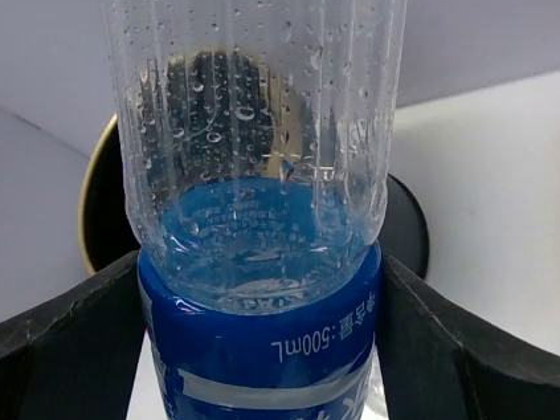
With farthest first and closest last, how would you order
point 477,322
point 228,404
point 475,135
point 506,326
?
point 475,135 → point 506,326 → point 228,404 → point 477,322

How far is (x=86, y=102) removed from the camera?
718 millimetres

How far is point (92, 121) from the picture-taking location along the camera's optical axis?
76.7 centimetres

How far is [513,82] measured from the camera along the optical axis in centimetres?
55.0

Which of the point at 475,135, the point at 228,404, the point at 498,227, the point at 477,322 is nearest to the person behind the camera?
the point at 477,322

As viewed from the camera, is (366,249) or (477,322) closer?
(477,322)

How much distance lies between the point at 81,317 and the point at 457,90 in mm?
559

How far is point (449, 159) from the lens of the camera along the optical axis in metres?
0.562

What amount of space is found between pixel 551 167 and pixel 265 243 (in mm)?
463

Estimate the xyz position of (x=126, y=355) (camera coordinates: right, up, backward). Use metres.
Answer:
(-0.037, -0.035, -0.126)

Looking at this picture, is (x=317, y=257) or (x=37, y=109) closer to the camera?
(x=317, y=257)

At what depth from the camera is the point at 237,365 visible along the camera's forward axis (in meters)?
0.110

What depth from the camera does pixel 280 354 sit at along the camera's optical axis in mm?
109

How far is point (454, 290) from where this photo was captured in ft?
1.670

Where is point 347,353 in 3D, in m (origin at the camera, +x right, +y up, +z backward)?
(0.015, -0.032, -0.119)

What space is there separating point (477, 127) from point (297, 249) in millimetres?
495

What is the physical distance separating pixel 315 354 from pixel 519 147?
480mm

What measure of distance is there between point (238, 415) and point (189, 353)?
2.0 cm

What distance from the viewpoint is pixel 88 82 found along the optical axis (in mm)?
672

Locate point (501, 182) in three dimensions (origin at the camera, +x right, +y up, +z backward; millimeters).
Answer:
(222, 28, -520)

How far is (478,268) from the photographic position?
50.3cm

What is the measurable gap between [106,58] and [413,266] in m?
0.426

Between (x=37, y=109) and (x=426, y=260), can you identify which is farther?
(x=37, y=109)
